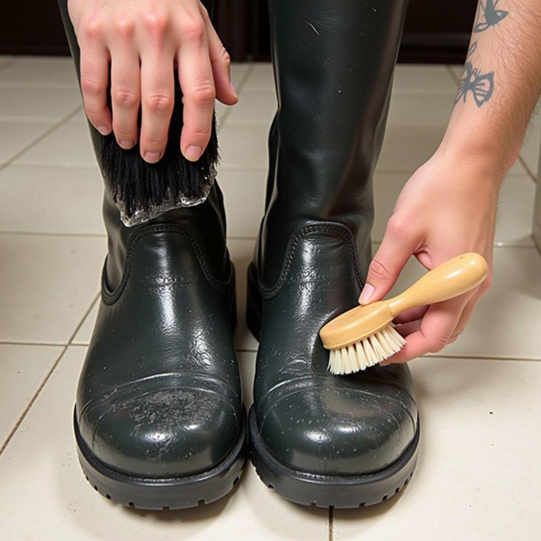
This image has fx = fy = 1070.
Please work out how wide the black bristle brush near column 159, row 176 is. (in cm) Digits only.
7.7
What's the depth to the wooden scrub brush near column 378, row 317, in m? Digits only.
0.736
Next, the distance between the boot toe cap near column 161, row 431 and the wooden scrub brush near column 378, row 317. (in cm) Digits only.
16.6
